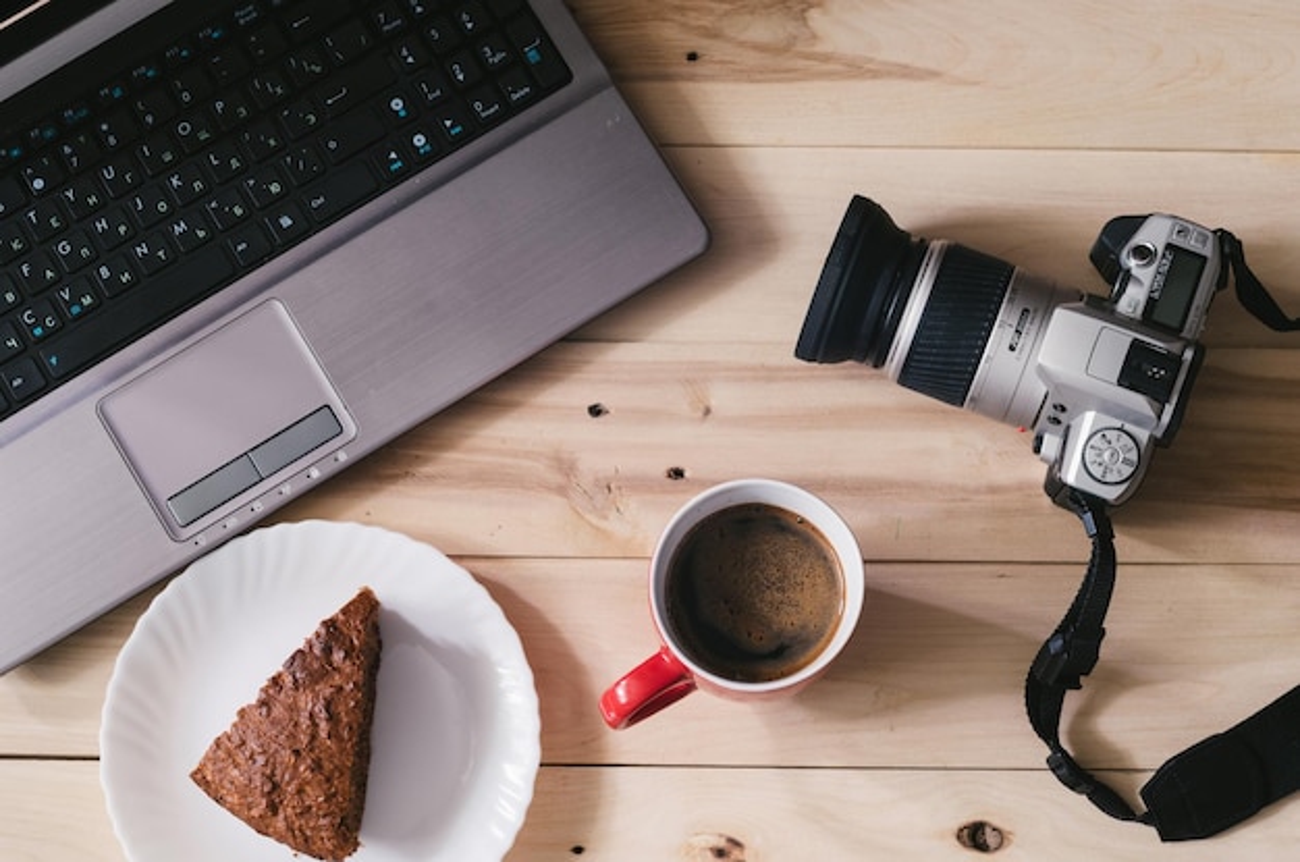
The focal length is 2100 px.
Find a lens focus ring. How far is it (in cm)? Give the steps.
Pixel: (956, 325)
Edges: (931, 395), (983, 254)
Size in pixels = √((983 - 931)² + (395 - 254)²) = 150 px
Real size ≈ 6.3 cm
Depth = focal length · real size / size in pixels = 2100 · 6.3 / 150 = 88.2 cm
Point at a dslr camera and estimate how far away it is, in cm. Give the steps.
Pixel: (1028, 337)
Edges: (817, 295), (1199, 366)
Size in pixels = √((1199 - 817)² + (366 - 295)²) = 389 px
Real size ≈ 16.1 cm
Depth = focal length · real size / size in pixels = 2100 · 16.1 / 389 = 86.9 cm
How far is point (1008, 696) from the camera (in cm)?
90.1
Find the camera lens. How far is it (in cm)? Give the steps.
Pixel: (931, 316)
Edges: (823, 268), (1043, 387)
Size in pixels = √((1043 - 823)² + (387 - 268)²) = 250 px
Real size ≈ 10.4 cm
Depth = focal length · real size / size in pixels = 2100 · 10.4 / 250 = 87.4 cm
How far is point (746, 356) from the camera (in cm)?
92.3
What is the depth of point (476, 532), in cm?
91.8
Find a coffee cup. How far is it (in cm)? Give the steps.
Pixel: (744, 599)
Edges: (611, 725), (833, 509)
Size in pixels = √((833 - 611)² + (725 - 509)²) = 310 px
Real size ≈ 13.0 cm
Depth = focal length · real size / size in pixels = 2100 · 13.0 / 310 = 88.1 cm
